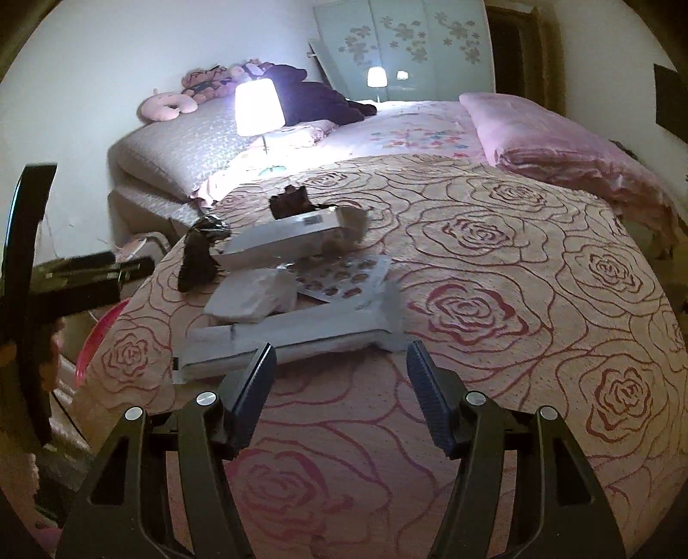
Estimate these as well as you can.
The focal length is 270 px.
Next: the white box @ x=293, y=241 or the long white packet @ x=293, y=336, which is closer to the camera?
The long white packet
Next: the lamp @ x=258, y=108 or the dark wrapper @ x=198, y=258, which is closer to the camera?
The dark wrapper
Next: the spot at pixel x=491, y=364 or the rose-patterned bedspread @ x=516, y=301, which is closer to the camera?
The spot at pixel x=491, y=364
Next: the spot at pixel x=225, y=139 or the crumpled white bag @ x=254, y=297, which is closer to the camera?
The crumpled white bag @ x=254, y=297
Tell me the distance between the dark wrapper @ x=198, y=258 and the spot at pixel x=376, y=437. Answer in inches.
About 7.9 in
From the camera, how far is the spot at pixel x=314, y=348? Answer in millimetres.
About 143 mm
